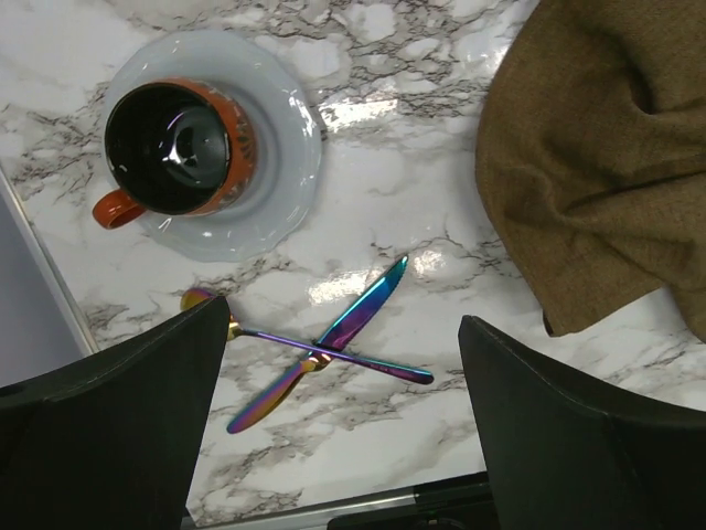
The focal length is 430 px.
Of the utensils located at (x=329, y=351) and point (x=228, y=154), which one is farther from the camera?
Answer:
the utensils located at (x=329, y=351)
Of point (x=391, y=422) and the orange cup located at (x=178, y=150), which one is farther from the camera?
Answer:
point (x=391, y=422)
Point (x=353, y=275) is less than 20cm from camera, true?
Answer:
nope
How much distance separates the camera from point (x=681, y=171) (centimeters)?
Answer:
24.9cm
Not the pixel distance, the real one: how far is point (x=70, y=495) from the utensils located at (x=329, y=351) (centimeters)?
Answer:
27.2cm
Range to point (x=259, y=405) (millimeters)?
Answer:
360mm
